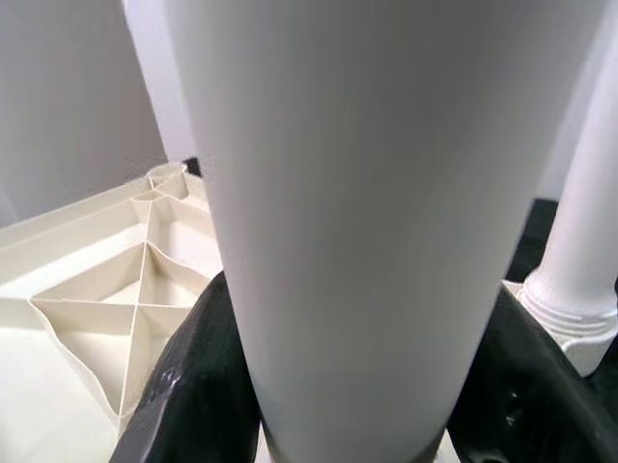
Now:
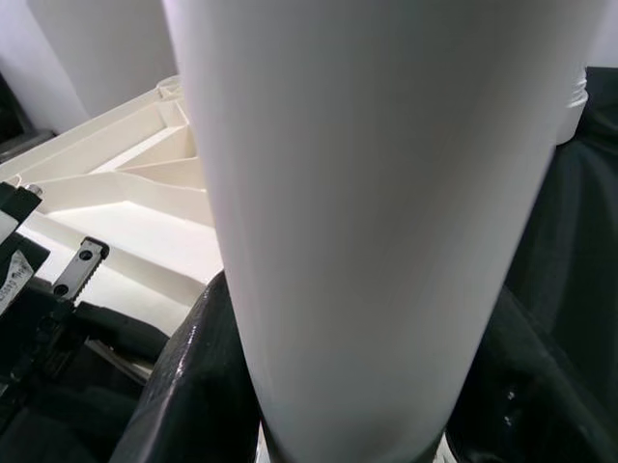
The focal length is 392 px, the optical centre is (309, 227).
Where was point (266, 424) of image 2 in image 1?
on the gripper
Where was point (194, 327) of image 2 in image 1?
on the gripper
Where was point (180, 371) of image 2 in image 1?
on the gripper
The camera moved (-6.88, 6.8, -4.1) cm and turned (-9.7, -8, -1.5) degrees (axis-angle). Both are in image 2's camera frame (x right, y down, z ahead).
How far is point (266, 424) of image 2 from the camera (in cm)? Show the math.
Match in image 1: it moves with the camera, so can't triangulate
Depth by eye ≈ 6.3 cm
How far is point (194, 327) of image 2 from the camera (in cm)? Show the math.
Match in image 1: it moves with the camera, so can't triangulate
Depth by eye ≈ 6.3 cm
